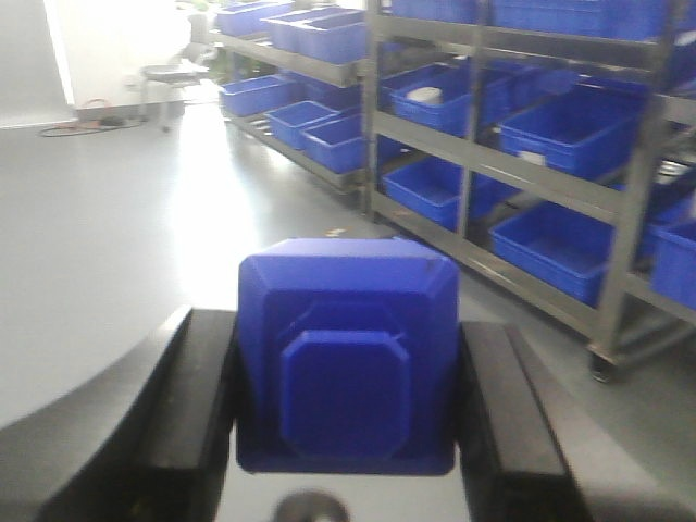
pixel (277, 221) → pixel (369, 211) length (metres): 0.44
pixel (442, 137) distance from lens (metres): 2.07
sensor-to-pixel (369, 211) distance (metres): 2.60
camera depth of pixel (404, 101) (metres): 2.19
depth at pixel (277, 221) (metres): 2.56
